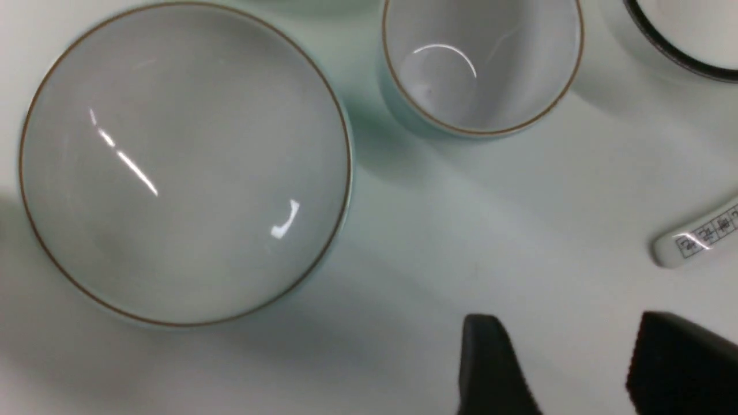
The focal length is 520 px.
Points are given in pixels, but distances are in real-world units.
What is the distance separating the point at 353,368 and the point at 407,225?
0.07 meters

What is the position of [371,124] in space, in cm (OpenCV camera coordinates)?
(-0.4, -4.6, 25.7)

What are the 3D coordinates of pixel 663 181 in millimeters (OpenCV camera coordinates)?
(146, -18, 270)

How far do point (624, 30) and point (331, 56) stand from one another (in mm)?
131

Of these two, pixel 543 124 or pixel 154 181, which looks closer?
pixel 154 181

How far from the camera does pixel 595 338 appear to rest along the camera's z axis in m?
0.27

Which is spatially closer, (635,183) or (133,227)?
(133,227)

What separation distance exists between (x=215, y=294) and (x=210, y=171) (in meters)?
0.06

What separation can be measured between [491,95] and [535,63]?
28 mm

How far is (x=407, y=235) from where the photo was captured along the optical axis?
25.8 cm

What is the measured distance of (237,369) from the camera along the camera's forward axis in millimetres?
249

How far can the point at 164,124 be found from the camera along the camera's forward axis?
0.763 ft

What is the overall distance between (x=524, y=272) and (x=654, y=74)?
0.402 feet

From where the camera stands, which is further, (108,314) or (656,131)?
(656,131)

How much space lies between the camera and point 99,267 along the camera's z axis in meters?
0.21

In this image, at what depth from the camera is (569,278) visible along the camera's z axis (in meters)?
0.27

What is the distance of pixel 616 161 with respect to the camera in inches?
10.55

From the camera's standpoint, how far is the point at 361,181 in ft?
0.84

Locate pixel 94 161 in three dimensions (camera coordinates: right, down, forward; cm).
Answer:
(-11.8, -2.3, 21.8)

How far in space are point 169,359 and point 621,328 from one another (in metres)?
0.22

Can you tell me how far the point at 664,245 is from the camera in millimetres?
265
